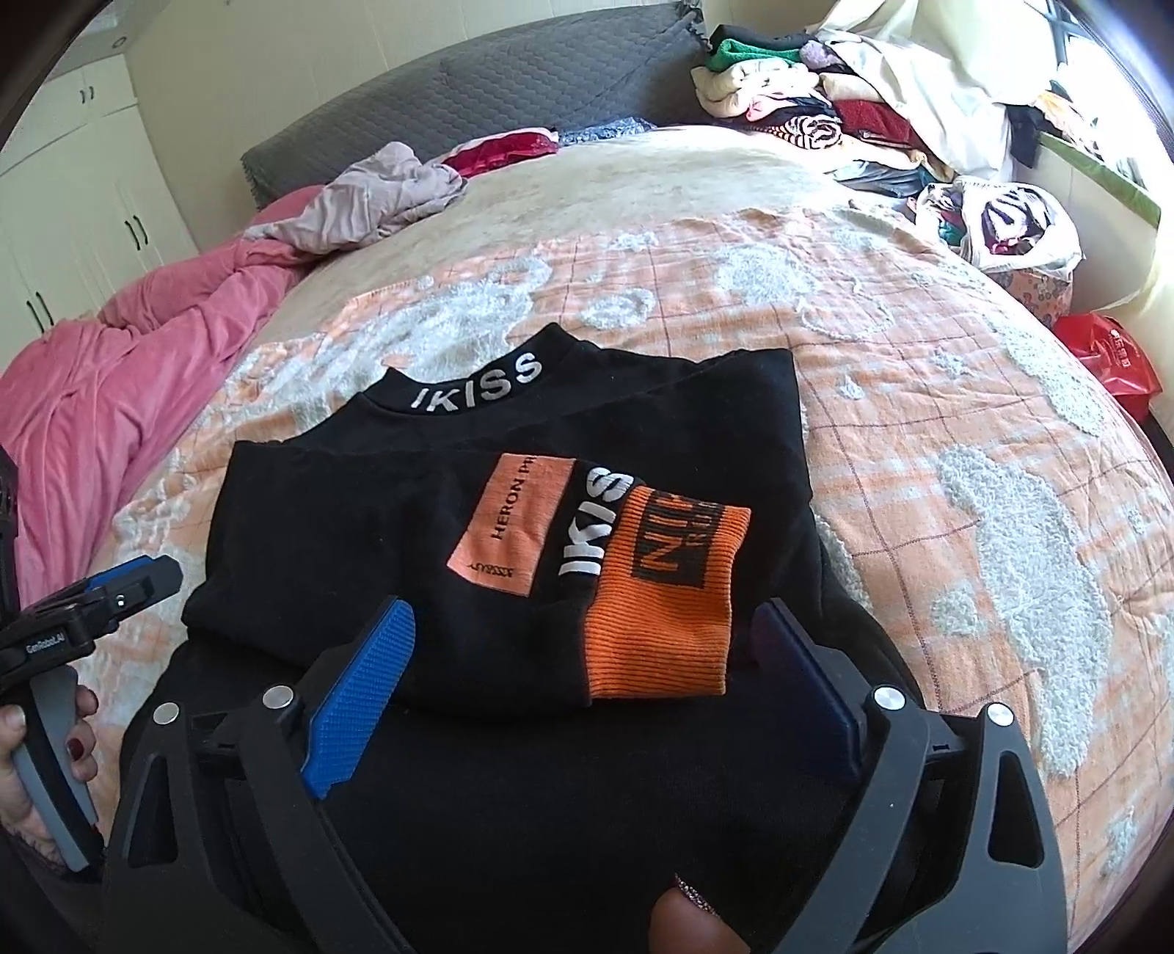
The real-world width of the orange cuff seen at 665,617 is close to 5.2 centimetres.
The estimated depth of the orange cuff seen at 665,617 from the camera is 16.0 centimetres.
